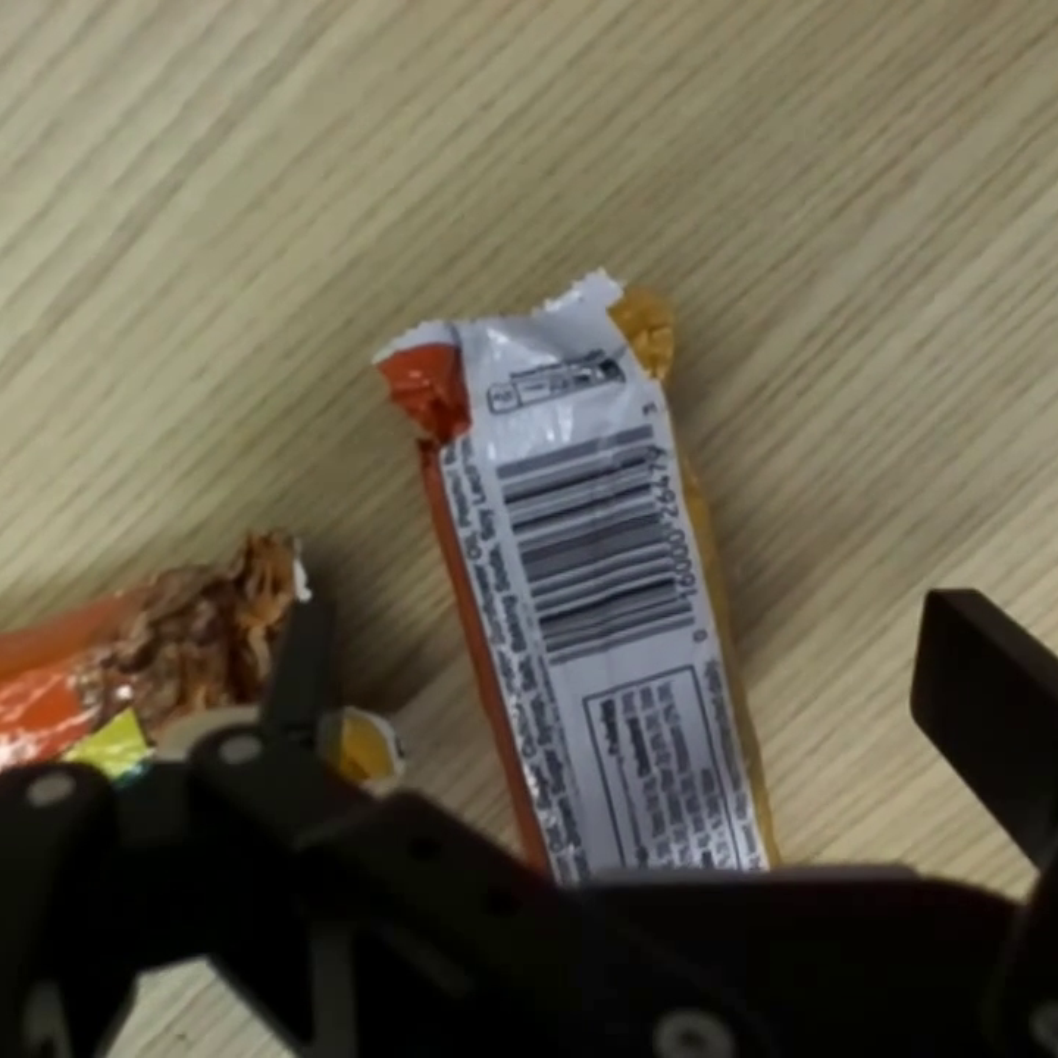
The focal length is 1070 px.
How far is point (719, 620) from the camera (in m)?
0.165
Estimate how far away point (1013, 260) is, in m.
0.179
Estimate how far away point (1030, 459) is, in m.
0.185
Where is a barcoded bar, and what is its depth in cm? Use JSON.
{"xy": [597, 588], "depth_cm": 16.1}
